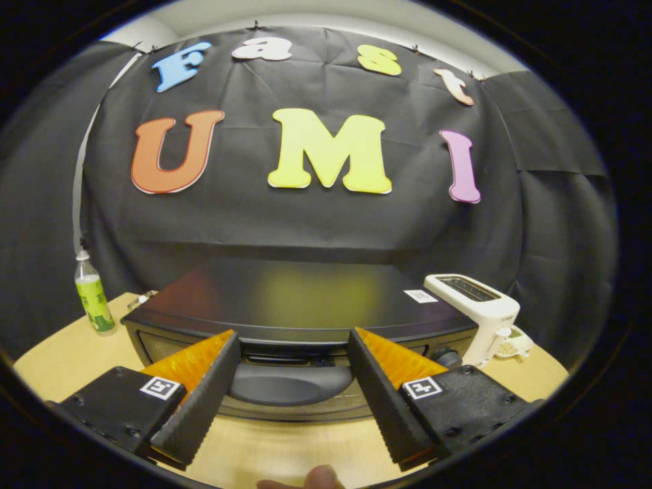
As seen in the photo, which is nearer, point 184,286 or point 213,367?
point 213,367

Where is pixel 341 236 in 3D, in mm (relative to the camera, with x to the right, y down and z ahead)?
(37, -24, 538)

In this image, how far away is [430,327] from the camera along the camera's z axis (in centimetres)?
16.3

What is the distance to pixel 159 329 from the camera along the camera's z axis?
11.9 cm

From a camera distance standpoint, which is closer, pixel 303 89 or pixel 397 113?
pixel 303 89

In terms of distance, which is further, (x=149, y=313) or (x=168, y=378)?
(x=149, y=313)

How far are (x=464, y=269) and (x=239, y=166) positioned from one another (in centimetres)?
77.7

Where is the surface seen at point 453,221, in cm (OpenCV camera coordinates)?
(39.7, -8.3, 60.7)

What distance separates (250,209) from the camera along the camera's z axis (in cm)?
50.1

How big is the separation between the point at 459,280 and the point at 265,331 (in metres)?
0.37

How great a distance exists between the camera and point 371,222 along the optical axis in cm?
55.3

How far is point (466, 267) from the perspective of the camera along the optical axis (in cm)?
65.3

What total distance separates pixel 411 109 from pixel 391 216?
1.550 feet

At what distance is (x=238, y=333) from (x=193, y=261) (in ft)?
1.43

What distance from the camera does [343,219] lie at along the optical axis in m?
0.54

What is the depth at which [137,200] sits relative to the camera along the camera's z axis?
1.427 feet

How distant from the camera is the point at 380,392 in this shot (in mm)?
75

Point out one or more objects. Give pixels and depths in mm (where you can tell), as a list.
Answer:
- knob (448, 358): 150 mm
- black toaster oven (297, 299): 203 mm
- white pop-up toaster (482, 309): 245 mm
- wooden table (80, 360)
- green label (93, 295)
- curved dark handle (291, 382)
